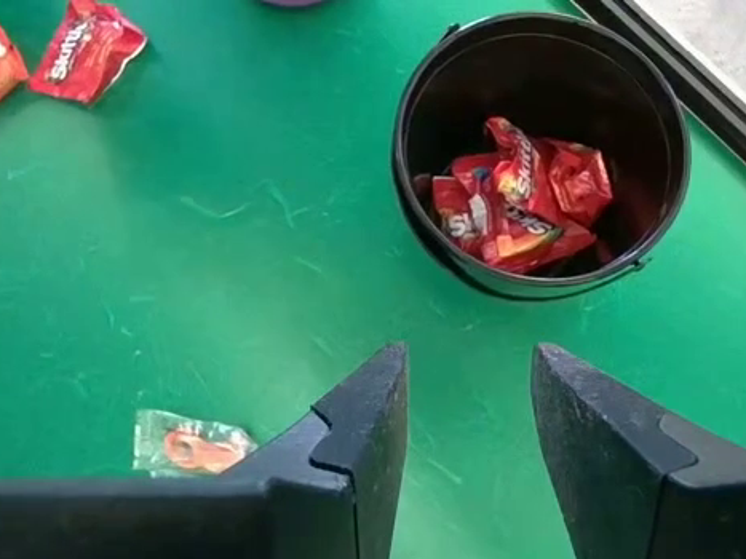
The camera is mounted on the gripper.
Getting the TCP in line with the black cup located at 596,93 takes eighty-three millimetres to the right and fifty-four millimetres up.
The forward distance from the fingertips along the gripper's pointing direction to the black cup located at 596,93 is two hundred twenty-five millimetres.
